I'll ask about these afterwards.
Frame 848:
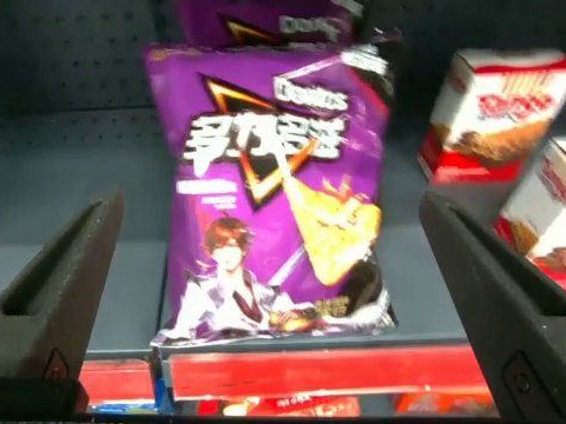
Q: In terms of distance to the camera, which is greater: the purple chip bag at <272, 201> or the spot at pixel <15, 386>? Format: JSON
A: {"answer": "purple chip bag at <272, 201>"}
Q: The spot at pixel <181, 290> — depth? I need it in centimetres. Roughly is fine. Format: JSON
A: {"answer_cm": 30}
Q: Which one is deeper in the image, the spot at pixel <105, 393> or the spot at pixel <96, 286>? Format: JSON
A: {"answer": "spot at pixel <105, 393>"}
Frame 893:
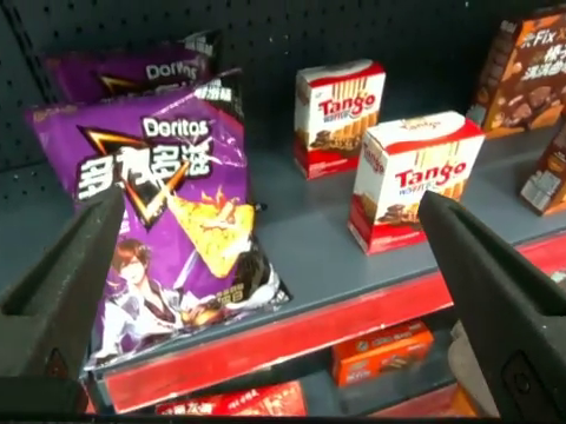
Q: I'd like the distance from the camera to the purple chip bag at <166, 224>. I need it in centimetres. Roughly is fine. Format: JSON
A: {"answer_cm": 33}
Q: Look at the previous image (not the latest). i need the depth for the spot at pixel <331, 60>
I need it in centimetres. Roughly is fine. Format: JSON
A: {"answer_cm": 29}
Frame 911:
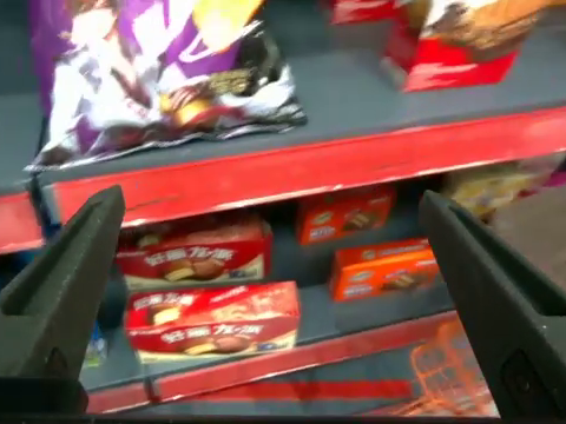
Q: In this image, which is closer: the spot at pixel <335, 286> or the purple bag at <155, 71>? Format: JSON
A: {"answer": "purple bag at <155, 71>"}
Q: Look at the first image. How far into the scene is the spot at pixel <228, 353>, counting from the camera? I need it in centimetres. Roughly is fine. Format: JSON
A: {"answer_cm": 32}
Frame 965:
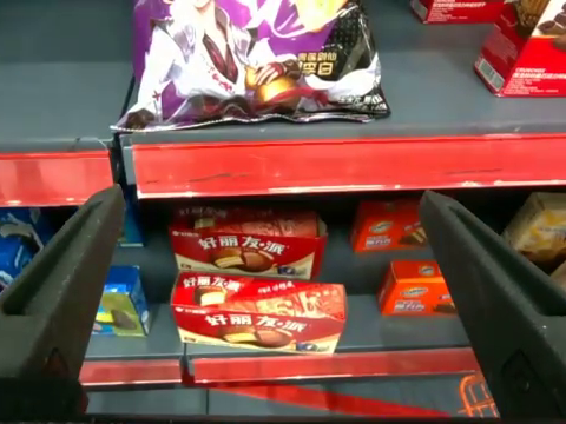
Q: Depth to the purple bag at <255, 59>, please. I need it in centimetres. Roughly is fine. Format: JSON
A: {"answer_cm": 25}
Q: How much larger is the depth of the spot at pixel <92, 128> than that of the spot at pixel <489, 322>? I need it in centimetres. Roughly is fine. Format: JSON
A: {"answer_cm": 20}
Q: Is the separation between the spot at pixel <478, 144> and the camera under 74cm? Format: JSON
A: {"answer": true}
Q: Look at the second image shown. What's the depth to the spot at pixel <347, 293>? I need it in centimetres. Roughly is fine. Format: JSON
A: {"answer_cm": 42}
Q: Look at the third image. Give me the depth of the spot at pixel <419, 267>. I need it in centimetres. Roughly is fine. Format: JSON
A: {"answer_cm": 73}
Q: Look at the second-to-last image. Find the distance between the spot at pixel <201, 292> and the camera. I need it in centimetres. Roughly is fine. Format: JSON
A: {"answer_cm": 58}
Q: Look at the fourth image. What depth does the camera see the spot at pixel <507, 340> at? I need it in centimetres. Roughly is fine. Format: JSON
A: {"answer_cm": 9}
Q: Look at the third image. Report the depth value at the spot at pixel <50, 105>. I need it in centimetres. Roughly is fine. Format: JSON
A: {"answer_cm": 24}
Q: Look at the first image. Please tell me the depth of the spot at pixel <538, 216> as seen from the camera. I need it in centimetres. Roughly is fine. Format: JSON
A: {"answer_cm": 32}
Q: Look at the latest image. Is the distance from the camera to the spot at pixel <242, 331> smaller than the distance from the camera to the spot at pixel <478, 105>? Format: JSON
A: {"answer": false}
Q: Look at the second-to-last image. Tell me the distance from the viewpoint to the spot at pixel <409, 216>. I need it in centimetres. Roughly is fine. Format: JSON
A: {"answer_cm": 83}
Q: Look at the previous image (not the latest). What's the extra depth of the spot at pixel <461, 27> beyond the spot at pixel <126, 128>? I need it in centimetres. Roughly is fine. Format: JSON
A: {"answer_cm": 7}
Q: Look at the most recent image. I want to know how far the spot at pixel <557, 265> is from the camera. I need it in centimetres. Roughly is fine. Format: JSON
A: {"answer_cm": 75}
